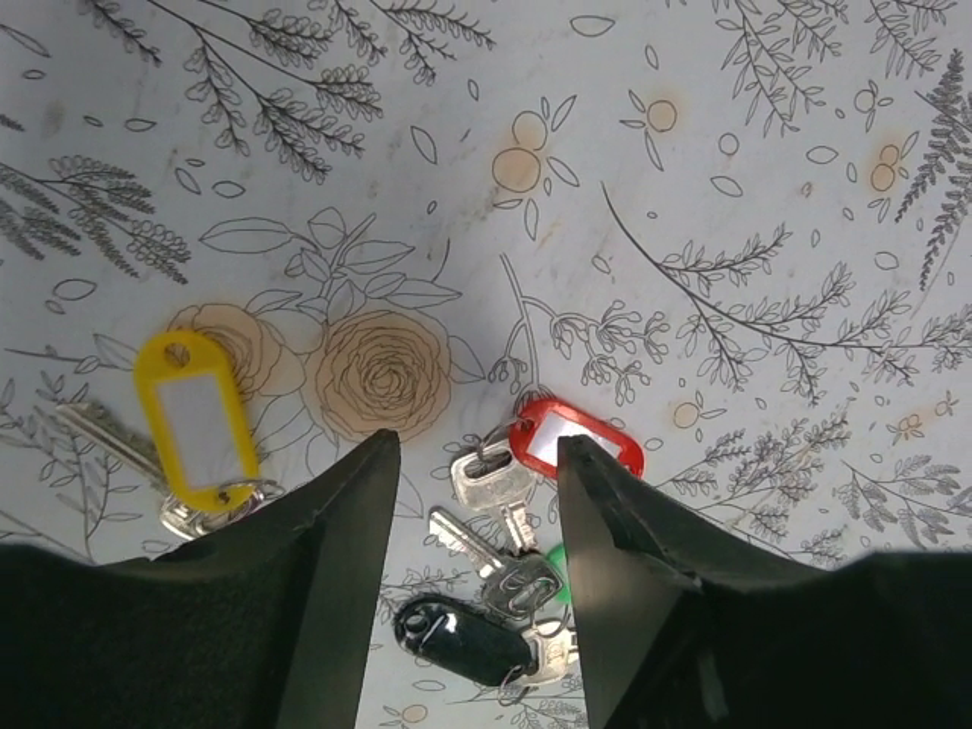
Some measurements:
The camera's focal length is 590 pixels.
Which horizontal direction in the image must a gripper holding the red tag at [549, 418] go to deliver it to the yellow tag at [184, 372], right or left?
Left.
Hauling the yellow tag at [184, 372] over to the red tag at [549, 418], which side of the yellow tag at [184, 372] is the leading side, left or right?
Right.
